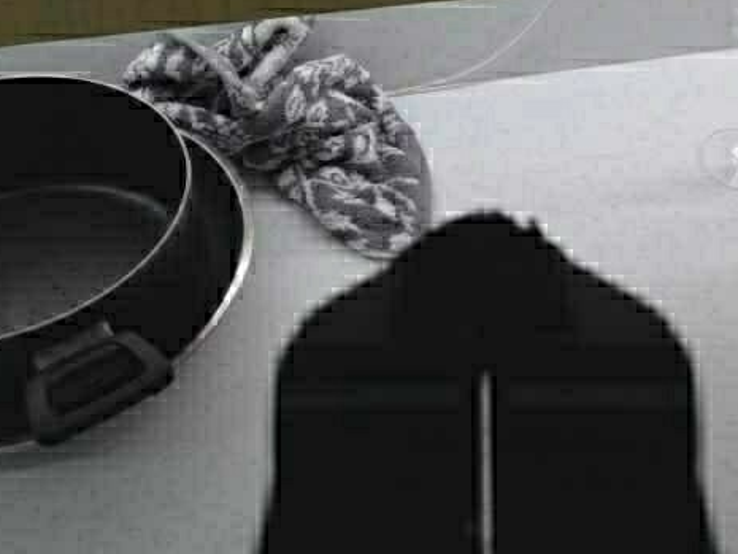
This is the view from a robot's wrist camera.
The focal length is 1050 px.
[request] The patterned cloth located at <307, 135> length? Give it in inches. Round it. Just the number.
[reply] 8
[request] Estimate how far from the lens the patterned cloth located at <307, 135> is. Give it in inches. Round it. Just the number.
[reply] 30
